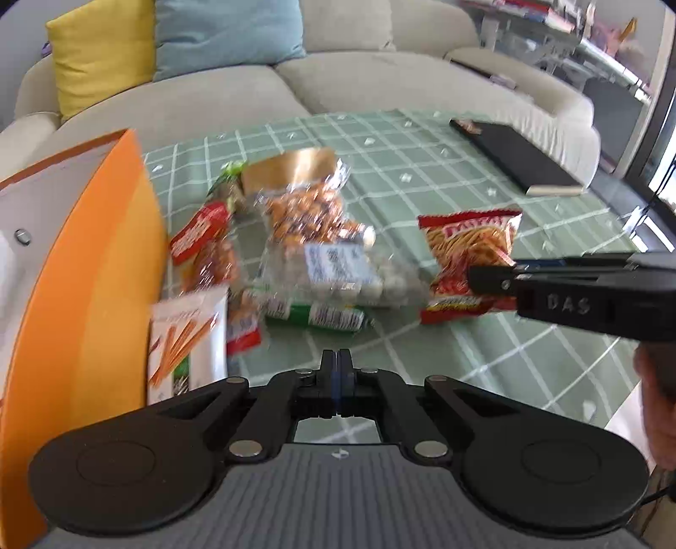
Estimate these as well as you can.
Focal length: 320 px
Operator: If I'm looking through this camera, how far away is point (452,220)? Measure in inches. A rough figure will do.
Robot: 9in
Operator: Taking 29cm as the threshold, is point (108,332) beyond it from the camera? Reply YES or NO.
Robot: NO
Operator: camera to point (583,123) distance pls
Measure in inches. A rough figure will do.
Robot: 29in
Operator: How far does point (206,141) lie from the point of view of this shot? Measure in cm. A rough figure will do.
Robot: 39cm
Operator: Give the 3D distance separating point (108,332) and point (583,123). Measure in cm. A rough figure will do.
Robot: 127cm
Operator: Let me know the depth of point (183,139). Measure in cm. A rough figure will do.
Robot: 41cm
